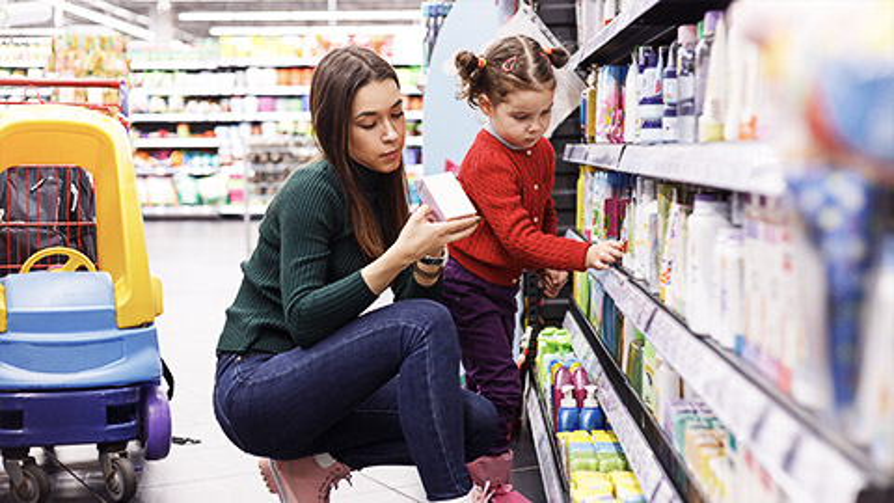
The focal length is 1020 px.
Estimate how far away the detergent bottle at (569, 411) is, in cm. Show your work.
Edge pixels: (569, 384), (566, 431)
True size ≈ 12.7 cm
Apparent size = √((569 − 566)² + (431 − 384)²) = 47 px
Distance = focal length × true size / apparent size = 1020 × 12.7 / 47 = 275.6 cm
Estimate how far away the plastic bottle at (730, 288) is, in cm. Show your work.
Edge pixels: (729, 226), (727, 348)
True size ≈ 16.3 cm
Apparent size = √((729 − 727)² + (348 − 226)²) = 122 px
Distance = focal length × true size / apparent size = 1020 × 16.3 / 122 = 136.3 cm
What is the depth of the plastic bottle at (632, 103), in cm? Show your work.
Edge pixels: (631, 53), (630, 142)
True size ≈ 20.7 cm
Apparent size = √((631 − 630)² + (142 − 53)²) = 89 px
Distance = focal length × true size / apparent size = 1020 × 20.7 / 89 = 237.2 cm
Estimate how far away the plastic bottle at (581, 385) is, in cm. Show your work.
Edge pixels: (577, 365), (582, 406)
True size ≈ 11.3 cm
Apparent size = √((582 − 577)² + (406 − 365)²) = 41 px
Distance = focal length × true size / apparent size = 1020 × 11.3 / 41 = 281.1 cm
